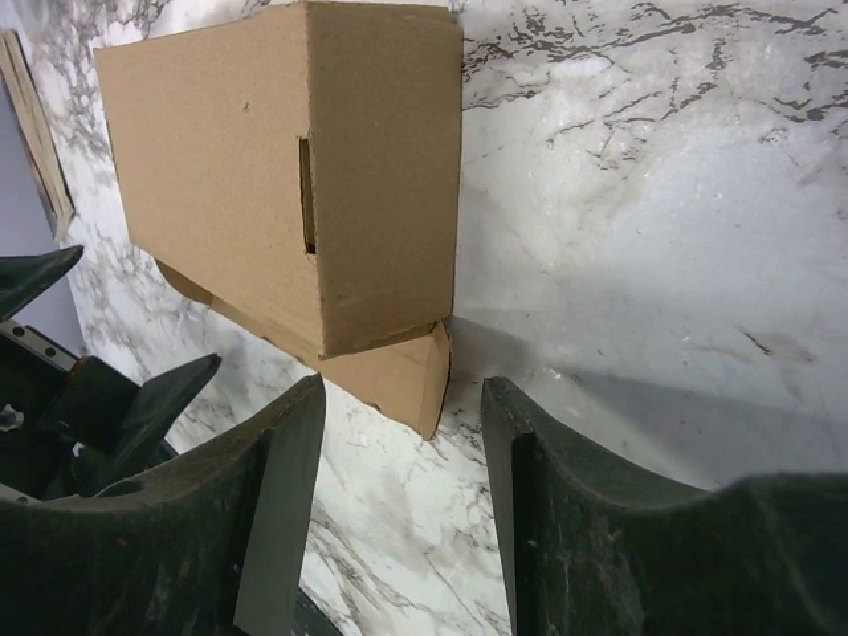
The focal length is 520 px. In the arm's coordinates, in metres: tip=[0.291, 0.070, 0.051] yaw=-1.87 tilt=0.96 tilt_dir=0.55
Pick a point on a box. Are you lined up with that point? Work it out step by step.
Box: pixel (286, 138)
Going straight down, the gripper lands at: (492, 349)
Gap right in the picture ≈ -0.021 m
Gap up in the picture ≈ 0.067 m
Picture right, in the arm's axes = (cos(yaw), sin(yaw)) = (cos(-1.87), sin(-1.87)) = (-0.295, -0.956)
Picture up, in the arm's axes = (-sin(yaw), cos(yaw)) = (0.956, -0.295)
Move = gap right × picture right + gap up × picture up = -0.021 × (-0.295, -0.956) + 0.067 × (0.956, -0.295) = (0.070, 0.000) m
Target = tip + move = (0.291, 0.070) + (0.070, 0.000) = (0.361, 0.070) m
Length of the move = √(0.070² + 0.000²) = 0.070 m
Lined up (within 0.02 m)? 0.070 ≥ 0.02, so no
